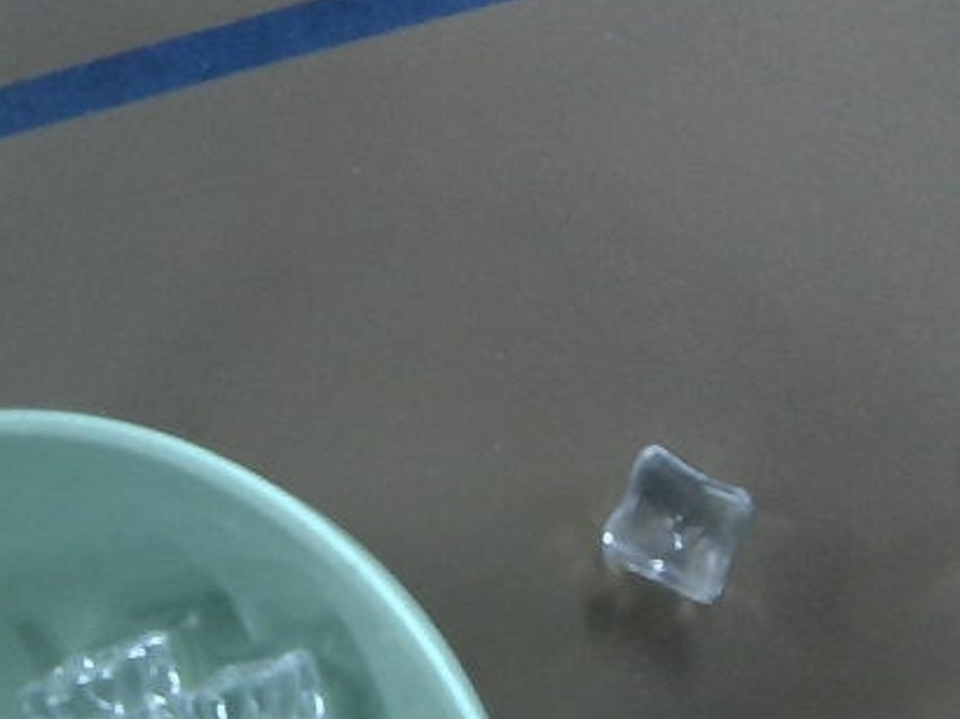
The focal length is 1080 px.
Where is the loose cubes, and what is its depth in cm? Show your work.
Location: (675, 521)
Opposite edges: (622, 501), (735, 551)
Size in pixels = √((735 − 622)² + (551 − 501)²) = 124 px
True size ≈ 2.0 cm
Depth = focal length × true size ÷ size in pixels = 1080 × 2.0 ÷ 124 = 17.4 cm
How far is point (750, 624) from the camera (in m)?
0.175
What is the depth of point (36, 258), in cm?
20.1
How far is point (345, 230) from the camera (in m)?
0.192
